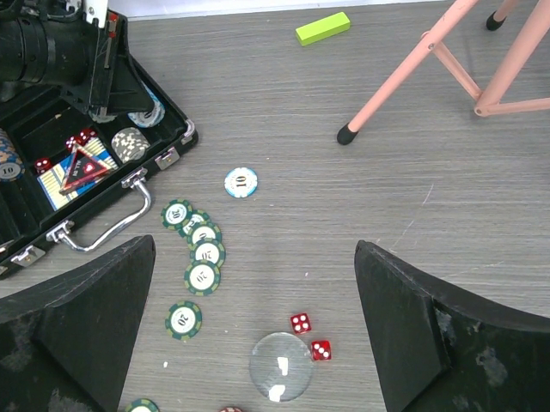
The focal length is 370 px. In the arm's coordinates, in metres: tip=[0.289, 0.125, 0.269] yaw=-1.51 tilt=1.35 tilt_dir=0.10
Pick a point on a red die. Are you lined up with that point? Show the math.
Red die: pixel (298, 321)
Spot straight below the gripper: (295, 334)
Error right in the picture ≈ 0.004 m
Error up in the picture ≈ 0.011 m
Picture right, in the arm's axes = (cos(yaw), sin(yaw)) = (cos(-1.51), sin(-1.51)) = (0.061, -0.998)
Picture up, in the arm's axes = (-sin(yaw), cos(yaw)) = (0.998, 0.061)
Move = error right × picture right + error up × picture up = 0.004 × (0.061, -0.998) + 0.011 × (0.998, 0.061) = (0.011, -0.003) m
Goal = tip + move = (0.289, 0.125) + (0.011, -0.003) = (0.300, 0.122) m
Distance to move = √(0.011² + (-0.003)²) = 0.011 m
Lined up (within 0.02 m)? 0.011 < 0.02, so yes
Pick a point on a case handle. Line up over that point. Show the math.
Case handle: pixel (134, 182)
Spot straight below the gripper: (295, 334)
Error right in the picture ≈ -0.181 m
Error up in the picture ≈ 0.169 m
Picture right, in the arm's axes = (cos(yaw), sin(yaw)) = (cos(-1.51), sin(-1.51)) = (0.061, -0.998)
Picture up, in the arm's axes = (-sin(yaw), cos(yaw)) = (0.998, 0.061)
Move = error right × picture right + error up × picture up = -0.181 × (0.061, -0.998) + 0.169 × (0.998, 0.061) = (0.158, 0.191) m
Goal = tip + move = (0.289, 0.125) + (0.158, 0.191) = (0.447, 0.316) m
Distance to move = √(0.158² + 0.191²) = 0.248 m
Lined up to begin with (within 0.02 m)? 0.248 ≥ 0.02, so no
